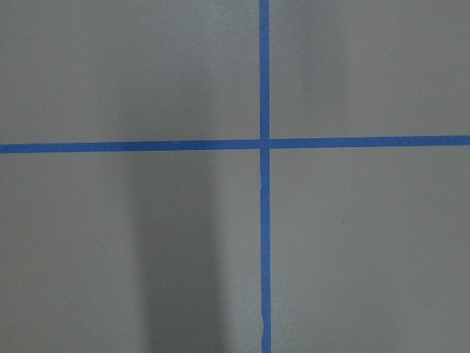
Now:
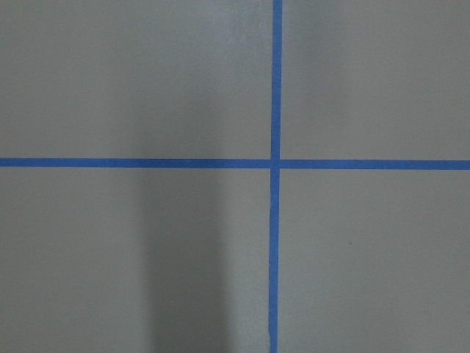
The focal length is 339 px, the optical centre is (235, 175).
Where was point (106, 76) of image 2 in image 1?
[89, 58]
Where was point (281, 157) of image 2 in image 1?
[271, 137]
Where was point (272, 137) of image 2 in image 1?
[261, 117]
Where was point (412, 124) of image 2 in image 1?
[405, 99]
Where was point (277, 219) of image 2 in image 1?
[268, 200]
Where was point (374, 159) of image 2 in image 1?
[367, 137]
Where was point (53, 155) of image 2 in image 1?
[38, 140]
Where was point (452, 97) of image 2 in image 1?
[447, 70]
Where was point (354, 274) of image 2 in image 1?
[347, 255]
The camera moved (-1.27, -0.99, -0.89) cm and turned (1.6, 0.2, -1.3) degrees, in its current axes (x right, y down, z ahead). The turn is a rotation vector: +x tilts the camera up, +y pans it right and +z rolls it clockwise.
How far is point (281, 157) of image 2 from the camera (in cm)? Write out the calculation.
Match in image 1: (271, 137)
Lens distortion: small
With the camera's turn undone = (271, 137) rotated by (-1.6, -0.2, 1.3) degrees = (270, 147)
Shift in x = 270 - 281 = -11 px
Pixels from centre = 270 - 235 = 35 px
Depth = (focal length * move right - pixels from centre * move ahead) / shift = (339 * (-1.27) - 35 * (-0.89)) / (-11) = (-430.53 - (-31.15)) / (-11) = -399.38 / (-11) = 36.3 cm
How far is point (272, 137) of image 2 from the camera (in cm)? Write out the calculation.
Match in image 1: (261, 117)
Lens distortion: small
With the camera's turn undone = (261, 117) rotated by (-1.6, -0.2, 1.3) degrees = (261, 127)
Shift in x = 261 - 272 = -11 px
Pixels from centre = 261 - 235 = 26 px
Depth = (focal length * move right - pixels from centre * move ahead) / shift = (339 * (-1.27) - 26 * (-0.89)) / (-11) = (-430.53 - (-23.14)) / (-11) = -407.39 / (-11) = 37.0 cm
